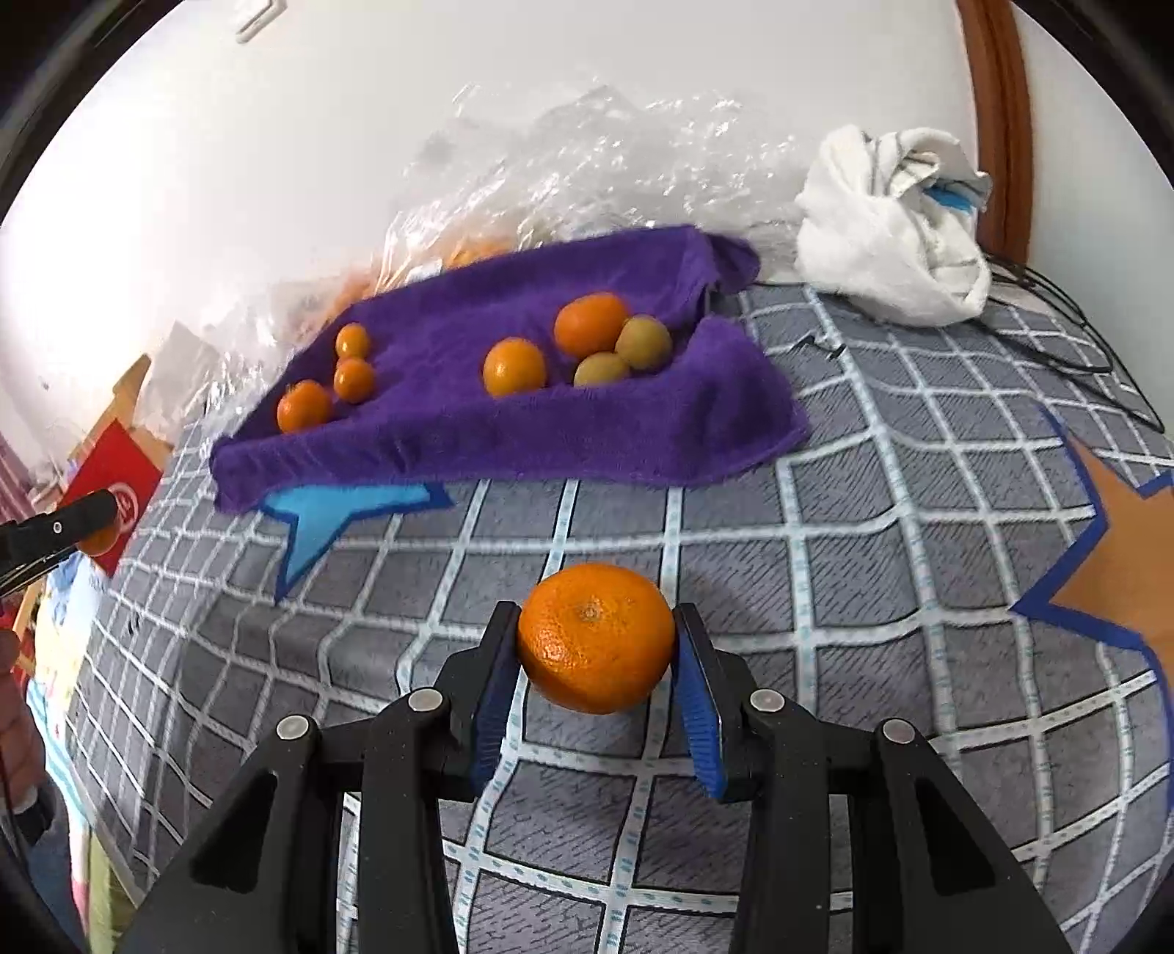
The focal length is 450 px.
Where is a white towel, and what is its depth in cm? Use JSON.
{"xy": [878, 240], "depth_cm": 17.5}
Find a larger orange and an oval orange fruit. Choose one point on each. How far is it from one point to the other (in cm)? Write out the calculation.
Larger orange: pixel (596, 630), depth ≈ 10.0 cm
Oval orange fruit: pixel (515, 365), depth ≈ 20.5 cm
Gap in the image plane ≈ 10.0 cm
Depth gap = 20.5 - 10.0 = 10.5 cm
Total distance = √(gap in the image plane² + depth gap²) = √(10.0² + 10.5²) = 14.5 cm
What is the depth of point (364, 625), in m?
0.161
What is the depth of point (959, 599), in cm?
10.2
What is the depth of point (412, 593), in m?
0.168
